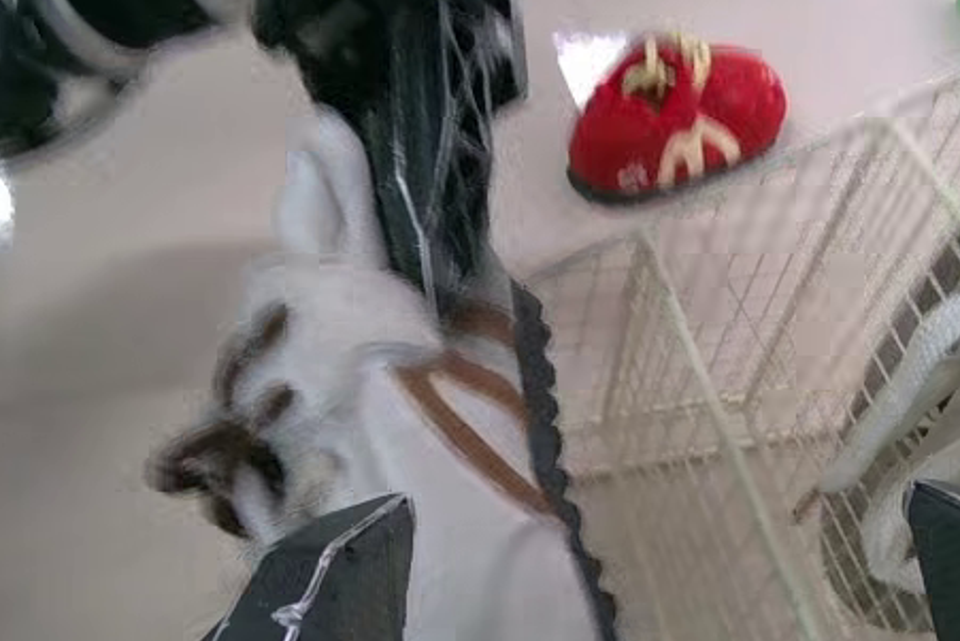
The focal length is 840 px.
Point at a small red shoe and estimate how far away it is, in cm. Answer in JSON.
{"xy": [684, 109], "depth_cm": 43.4}
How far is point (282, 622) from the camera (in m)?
0.070
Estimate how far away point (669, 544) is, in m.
0.357
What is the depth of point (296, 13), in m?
0.189
